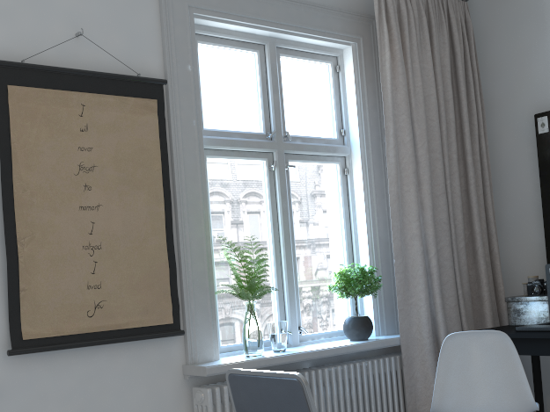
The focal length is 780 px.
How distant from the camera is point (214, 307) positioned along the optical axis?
354 centimetres

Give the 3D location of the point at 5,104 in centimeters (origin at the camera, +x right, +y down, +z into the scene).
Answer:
(-104, -39, 300)

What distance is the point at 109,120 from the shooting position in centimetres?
329

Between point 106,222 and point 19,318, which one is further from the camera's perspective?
point 106,222

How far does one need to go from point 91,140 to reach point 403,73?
70.6 inches

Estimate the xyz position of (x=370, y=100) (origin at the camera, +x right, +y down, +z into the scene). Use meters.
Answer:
(0.53, -0.58, 4.37)

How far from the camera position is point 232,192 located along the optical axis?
3.86 metres

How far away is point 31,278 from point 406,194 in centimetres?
204

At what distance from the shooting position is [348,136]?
436 centimetres

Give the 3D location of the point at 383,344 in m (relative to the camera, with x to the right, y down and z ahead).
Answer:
(0.55, 0.71, 3.96)

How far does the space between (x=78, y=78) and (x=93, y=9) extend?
0.34 metres

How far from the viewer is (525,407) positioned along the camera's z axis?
3.25 metres

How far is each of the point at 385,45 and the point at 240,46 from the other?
30.6 inches

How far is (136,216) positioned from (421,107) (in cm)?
176

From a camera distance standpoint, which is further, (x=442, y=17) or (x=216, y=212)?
(x=442, y=17)

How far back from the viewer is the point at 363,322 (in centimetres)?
397

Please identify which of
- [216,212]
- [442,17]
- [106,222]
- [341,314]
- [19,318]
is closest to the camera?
[19,318]

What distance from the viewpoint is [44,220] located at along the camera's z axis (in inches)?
120

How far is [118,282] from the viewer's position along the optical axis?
3.22m

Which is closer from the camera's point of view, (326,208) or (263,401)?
(263,401)

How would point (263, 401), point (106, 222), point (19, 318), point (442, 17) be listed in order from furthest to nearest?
1. point (442, 17)
2. point (106, 222)
3. point (19, 318)
4. point (263, 401)

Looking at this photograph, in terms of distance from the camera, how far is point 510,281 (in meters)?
4.60

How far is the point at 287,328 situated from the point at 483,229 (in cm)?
145
